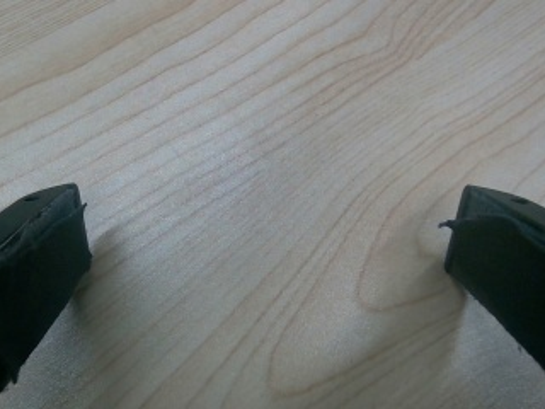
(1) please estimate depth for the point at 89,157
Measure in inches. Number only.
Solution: 4.3
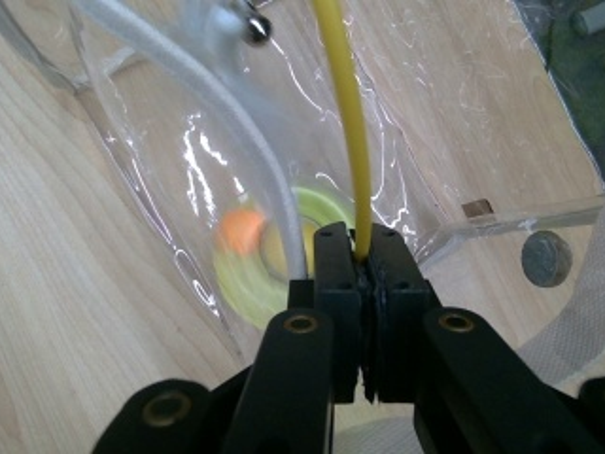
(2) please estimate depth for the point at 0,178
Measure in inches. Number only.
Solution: 10.6
